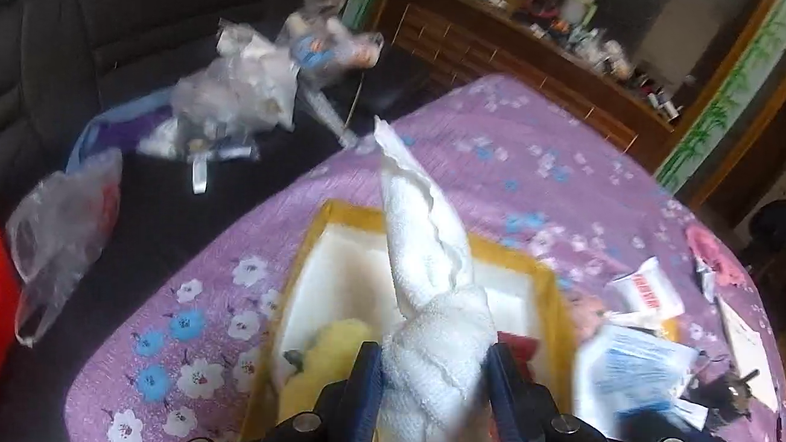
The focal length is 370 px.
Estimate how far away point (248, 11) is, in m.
0.869
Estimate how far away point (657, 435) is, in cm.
12.5
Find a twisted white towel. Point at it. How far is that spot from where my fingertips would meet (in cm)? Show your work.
Where the fingertips would meet: pixel (432, 351), depth ≈ 13.1 cm
Twisted white towel: pixel (434, 417), depth ≈ 10.7 cm
Forward = object depth − fingertip depth = 10.7 − 13.1 = -2.4 cm
Right of the fingertips ≈ 0.0 cm
Down from the fingertips ≈ 1.5 cm
Distance = √(forward² + right² + down²) = √((-2.4)² + 0.0² + 1.5²) = 2.8 cm
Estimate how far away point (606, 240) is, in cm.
46.2
